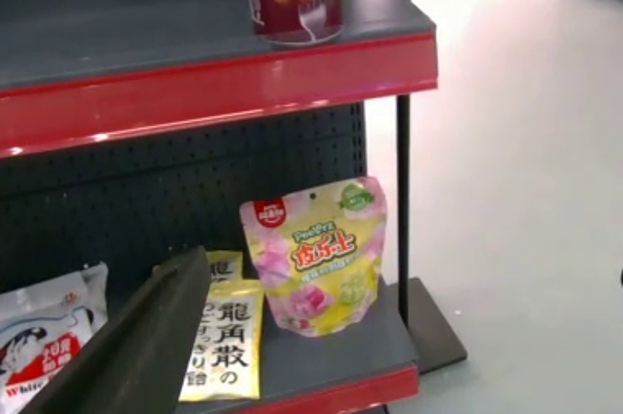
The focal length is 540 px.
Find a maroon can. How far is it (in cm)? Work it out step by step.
Pixel: (295, 13)
Edge pixels: (253, 18), (341, 18)
Size in pixels = 341 - 253 = 88 px
True size: about 6.1 cm
Distance from the camera = focal length * true size / size in pixels = 540 * 6.1 / 88 = 37.4 cm
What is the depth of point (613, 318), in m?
1.435
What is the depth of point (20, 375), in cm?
64.8
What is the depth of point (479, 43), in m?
2.456
